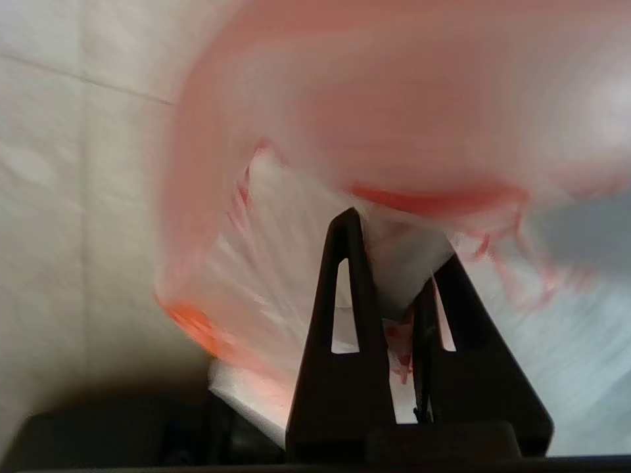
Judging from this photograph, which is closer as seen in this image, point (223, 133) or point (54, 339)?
point (223, 133)

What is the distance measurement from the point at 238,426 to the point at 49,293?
0.238 metres

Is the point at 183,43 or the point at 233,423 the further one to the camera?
the point at 233,423

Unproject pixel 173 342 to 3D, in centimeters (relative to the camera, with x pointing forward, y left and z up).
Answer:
(51.6, 16.6, -12.4)

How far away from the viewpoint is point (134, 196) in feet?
1.330

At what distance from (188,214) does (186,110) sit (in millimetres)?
99

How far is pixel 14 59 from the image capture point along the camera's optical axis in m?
0.334

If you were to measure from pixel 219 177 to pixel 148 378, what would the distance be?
0.305 meters

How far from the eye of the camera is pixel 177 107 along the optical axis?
357 mm

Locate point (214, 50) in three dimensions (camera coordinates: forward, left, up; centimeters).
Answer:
(33.2, 7.6, 14.0)

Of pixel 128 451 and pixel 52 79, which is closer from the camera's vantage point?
pixel 52 79

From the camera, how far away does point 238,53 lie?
333mm

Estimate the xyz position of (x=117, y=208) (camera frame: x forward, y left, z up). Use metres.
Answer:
(0.413, 0.182, 0.026)

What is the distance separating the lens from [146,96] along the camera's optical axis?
351mm

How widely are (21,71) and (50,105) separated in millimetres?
28

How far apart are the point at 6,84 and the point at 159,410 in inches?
13.80

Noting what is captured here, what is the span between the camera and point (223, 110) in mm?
355

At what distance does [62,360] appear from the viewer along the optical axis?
52.0cm

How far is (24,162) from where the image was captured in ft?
1.259

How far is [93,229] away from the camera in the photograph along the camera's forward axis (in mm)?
424

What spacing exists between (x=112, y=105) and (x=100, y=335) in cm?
27.4
